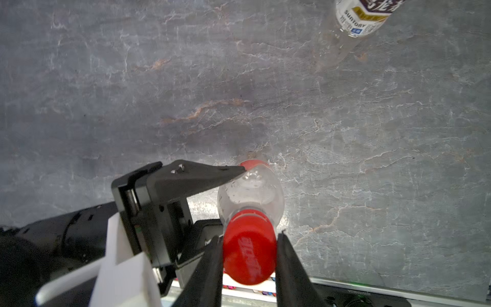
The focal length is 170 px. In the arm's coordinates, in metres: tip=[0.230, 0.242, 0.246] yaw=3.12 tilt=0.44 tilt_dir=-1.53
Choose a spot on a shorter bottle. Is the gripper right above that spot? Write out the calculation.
Shorter bottle: at (248, 223)
Spot straight below the gripper: (247, 247)
Offset right in the image ≈ 0.000 m
Offset up in the image ≈ 0.015 m
Image right, in the arm's axes = (cos(yaw), sin(yaw)) = (cos(3.12), sin(3.12)) = (-1.000, 0.022)
Image up, in the arm's axes = (-sin(yaw), cos(yaw)) = (-0.022, -1.000)
Move = offset right · image right + offset up · image up = 0.000 · (-1.000, 0.022) + 0.015 · (-0.022, -1.000) = (0.000, -0.015) m
Target = tip + move = (0.230, 0.242) + (0.000, -0.015) = (0.230, 0.227) m
Length of the move = √(0.000² + (-0.015)²) = 0.015 m
Lined up (within 0.02 m)? 0.015 < 0.02, so yes
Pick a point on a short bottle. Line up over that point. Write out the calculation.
Short bottle: at (355, 18)
Spot straight below the gripper: (247, 247)
Offset right in the image ≈ 0.116 m
Offset up in the image ≈ 0.187 m
Image right, in the arm's axes = (cos(yaw), sin(yaw)) = (cos(3.12), sin(3.12)) = (-1.000, 0.022)
Image up, in the arm's axes = (-sin(yaw), cos(yaw)) = (-0.022, -1.000)
Move = offset right · image right + offset up · image up = 0.116 · (-1.000, 0.022) + 0.187 · (-0.022, -1.000) = (-0.120, -0.184) m
Target = tip + move = (0.230, 0.242) + (-0.120, -0.184) = (0.110, 0.058) m
Length of the move = √((-0.120)² + (-0.184)²) = 0.220 m
Already lined up (within 0.02 m)? 0.220 ≥ 0.02, so no
